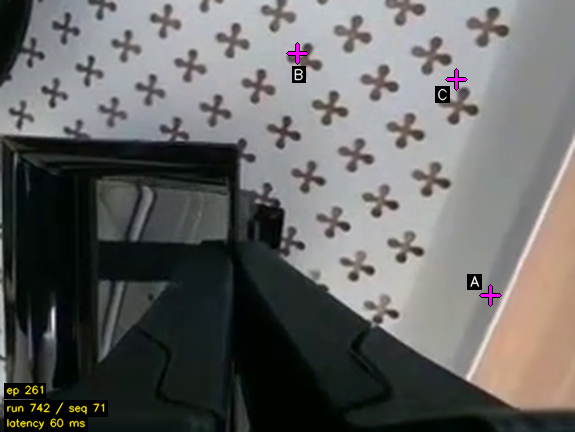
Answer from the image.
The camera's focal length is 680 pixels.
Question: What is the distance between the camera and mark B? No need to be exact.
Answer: 14 cm.

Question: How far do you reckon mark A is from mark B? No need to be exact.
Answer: 7 cm.

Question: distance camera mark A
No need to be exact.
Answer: 15 cm.

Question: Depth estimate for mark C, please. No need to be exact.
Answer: 14 cm.

